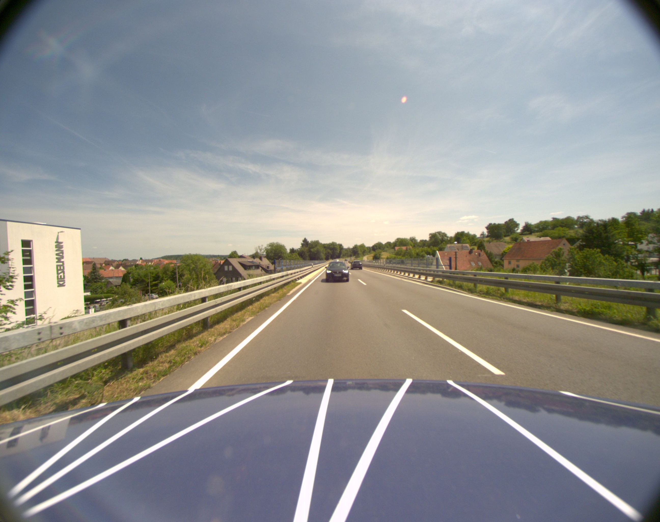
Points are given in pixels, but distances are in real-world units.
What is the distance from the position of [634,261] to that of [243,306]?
108854 mm

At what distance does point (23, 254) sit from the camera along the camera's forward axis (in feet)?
103

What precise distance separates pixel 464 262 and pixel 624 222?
47.7m

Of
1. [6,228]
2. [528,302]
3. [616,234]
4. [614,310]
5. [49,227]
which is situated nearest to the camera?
[614,310]

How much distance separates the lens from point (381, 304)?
8819mm

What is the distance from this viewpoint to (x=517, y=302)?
333 inches

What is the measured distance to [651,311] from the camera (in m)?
4.85

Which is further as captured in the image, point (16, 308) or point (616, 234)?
point (616, 234)

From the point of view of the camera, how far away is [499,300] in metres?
8.96

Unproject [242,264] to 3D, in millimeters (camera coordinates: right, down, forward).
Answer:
(-23359, 279, 60713)

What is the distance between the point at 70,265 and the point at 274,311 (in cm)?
4916

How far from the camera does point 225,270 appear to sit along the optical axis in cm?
5861

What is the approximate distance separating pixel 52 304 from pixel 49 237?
9890 mm

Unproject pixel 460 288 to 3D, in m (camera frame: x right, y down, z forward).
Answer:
(6.61, 1.29, 11.87)

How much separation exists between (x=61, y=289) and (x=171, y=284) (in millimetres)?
38262

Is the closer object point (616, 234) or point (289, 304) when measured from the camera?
point (289, 304)

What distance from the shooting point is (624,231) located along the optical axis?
227ft

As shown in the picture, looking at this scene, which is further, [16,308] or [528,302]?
[528,302]

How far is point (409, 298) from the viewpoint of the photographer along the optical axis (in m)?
10.3

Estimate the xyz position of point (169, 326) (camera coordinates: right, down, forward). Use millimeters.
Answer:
(-2647, 1026, 3782)

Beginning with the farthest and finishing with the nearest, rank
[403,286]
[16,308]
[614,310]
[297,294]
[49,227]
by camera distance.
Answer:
[49,227]
[403,286]
[297,294]
[614,310]
[16,308]

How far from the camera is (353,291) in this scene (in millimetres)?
12647

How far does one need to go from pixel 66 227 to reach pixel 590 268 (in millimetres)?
81729
